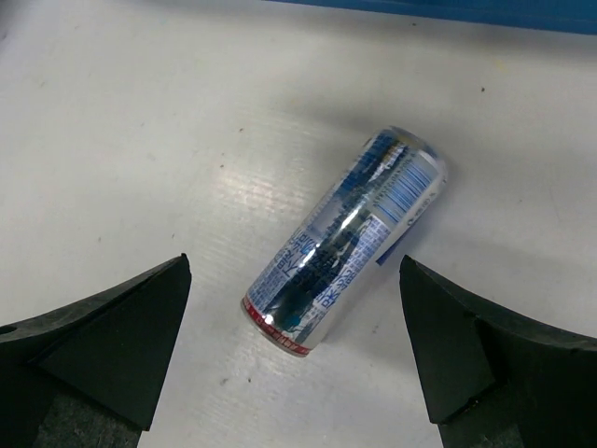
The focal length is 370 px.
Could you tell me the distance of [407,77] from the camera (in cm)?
25.3

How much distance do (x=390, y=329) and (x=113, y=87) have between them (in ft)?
0.965

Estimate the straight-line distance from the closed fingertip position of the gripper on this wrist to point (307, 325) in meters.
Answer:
0.055

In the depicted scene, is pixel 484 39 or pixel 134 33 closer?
pixel 484 39

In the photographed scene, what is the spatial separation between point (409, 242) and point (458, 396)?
0.493 feet

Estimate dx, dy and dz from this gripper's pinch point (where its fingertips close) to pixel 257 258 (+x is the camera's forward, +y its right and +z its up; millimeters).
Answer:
(107, -28, -7)

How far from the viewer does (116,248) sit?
0.283 m

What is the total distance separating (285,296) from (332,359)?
7.3 centimetres

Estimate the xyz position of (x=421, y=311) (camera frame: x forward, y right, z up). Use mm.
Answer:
(122, 38, -30)

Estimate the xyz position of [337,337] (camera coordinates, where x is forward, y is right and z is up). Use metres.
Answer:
(0.236, 0.020, -0.074)

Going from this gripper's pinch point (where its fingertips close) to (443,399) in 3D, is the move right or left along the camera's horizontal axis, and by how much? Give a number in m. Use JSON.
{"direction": "right", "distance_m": 0.044}

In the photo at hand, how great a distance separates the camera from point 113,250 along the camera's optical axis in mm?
284

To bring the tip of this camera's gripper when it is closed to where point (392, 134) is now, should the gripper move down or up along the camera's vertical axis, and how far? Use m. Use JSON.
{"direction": "up", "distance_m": 0.064}

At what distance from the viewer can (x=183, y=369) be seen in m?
0.255

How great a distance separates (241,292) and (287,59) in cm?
17.6

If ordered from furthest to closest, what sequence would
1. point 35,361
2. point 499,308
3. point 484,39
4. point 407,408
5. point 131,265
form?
point 131,265, point 484,39, point 407,408, point 499,308, point 35,361

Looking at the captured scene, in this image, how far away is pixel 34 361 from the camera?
2.62 inches

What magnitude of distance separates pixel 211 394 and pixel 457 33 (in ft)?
0.982

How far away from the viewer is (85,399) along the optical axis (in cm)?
8.2

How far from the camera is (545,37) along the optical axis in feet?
0.777

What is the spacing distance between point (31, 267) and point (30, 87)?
166mm

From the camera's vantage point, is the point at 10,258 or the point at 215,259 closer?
the point at 215,259

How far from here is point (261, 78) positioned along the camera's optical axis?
0.916 feet

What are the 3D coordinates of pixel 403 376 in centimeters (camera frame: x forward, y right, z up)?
(22.3, 6.0, -9.4)

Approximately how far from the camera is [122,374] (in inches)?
3.83

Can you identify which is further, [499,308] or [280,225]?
[280,225]

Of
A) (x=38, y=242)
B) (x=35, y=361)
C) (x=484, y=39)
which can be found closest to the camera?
(x=35, y=361)
